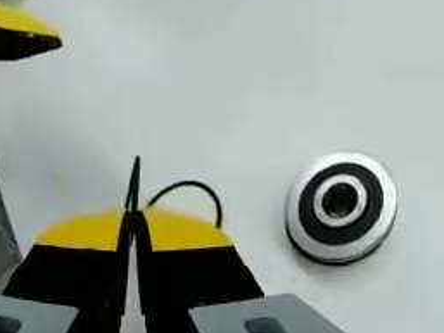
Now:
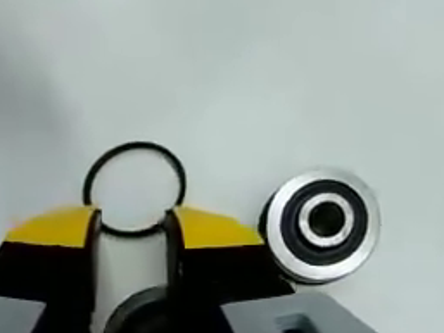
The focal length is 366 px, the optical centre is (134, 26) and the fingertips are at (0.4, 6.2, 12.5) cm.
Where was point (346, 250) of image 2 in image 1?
[365, 224]
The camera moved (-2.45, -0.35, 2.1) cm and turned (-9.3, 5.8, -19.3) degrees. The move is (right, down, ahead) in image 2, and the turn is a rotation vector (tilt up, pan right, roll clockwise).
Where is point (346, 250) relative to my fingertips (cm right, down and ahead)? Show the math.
Match in image 1: (365, 224)
Lens distortion: too large to triangulate
Depth by eye ≈ 8.7 cm
Right of the camera ≈ 6.9 cm
Down from the camera ≈ 7.3 cm
Offset = (right, down, depth) - fingertips = (6.9, 7.3, 8.7) - (0.4, 6.2, 12.5) = (6.5, 1.1, -3.8) cm
Between the fingers? no
